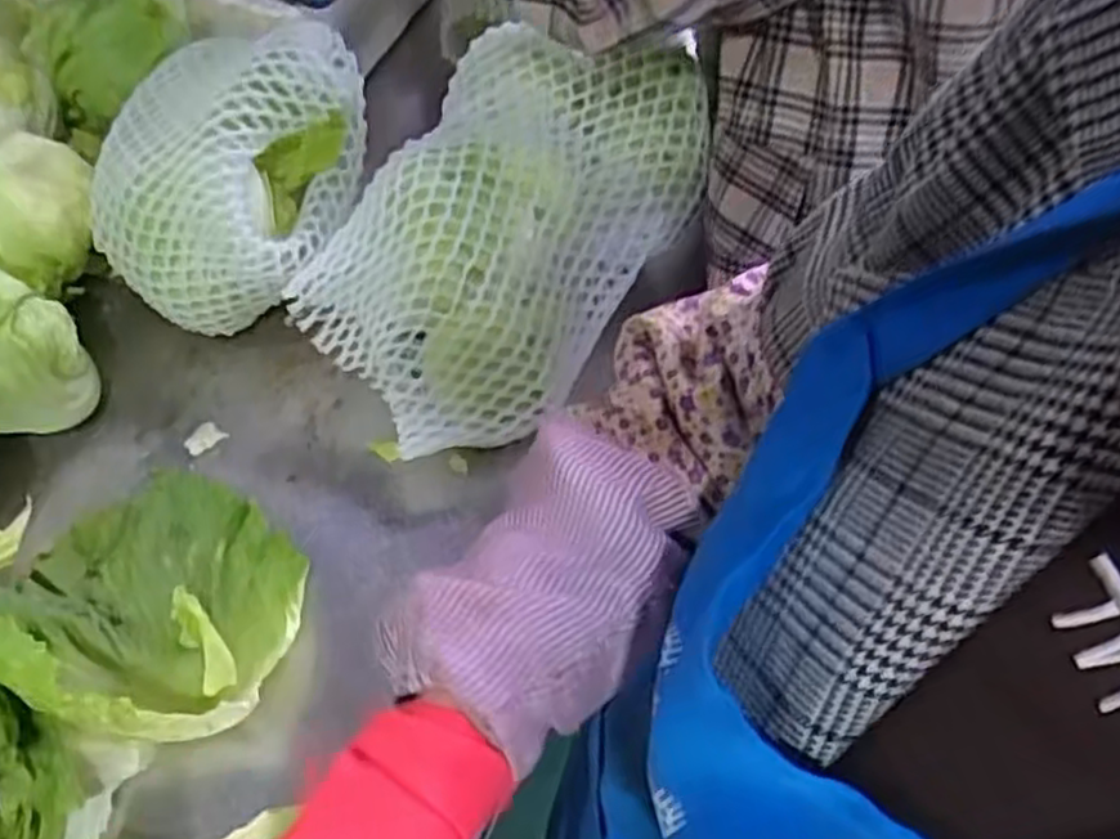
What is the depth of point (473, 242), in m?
0.594
